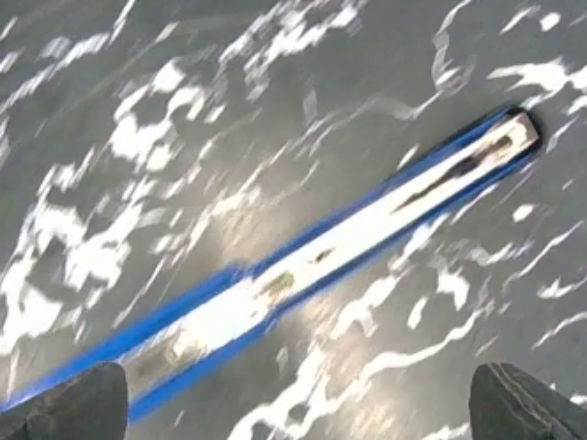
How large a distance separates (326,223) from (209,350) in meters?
0.074

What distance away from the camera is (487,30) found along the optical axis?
1.060 ft

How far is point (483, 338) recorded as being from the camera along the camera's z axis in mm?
307

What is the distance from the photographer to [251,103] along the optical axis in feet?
1.009

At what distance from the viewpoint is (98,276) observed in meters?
0.292

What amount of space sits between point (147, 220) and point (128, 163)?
0.98 inches

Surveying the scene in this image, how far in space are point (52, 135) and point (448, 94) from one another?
0.563 ft

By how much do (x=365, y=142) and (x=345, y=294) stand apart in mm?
68

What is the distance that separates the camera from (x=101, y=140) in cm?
29.9

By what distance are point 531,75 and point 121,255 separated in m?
0.201

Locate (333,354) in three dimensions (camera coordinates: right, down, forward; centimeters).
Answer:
(1.7, 5.9, 29.9)

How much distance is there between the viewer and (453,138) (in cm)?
31.5

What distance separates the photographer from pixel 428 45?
31.9cm

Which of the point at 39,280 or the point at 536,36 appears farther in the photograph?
the point at 536,36

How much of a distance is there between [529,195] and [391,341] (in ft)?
0.307

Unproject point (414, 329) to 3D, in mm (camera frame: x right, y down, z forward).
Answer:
(54, 49, 304)

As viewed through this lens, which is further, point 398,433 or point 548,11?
point 548,11

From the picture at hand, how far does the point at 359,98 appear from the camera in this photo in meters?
0.313

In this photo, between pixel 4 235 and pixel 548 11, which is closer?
pixel 4 235

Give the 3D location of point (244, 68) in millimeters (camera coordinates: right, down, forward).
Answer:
(-20, -64, 309)

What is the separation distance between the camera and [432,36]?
0.320m
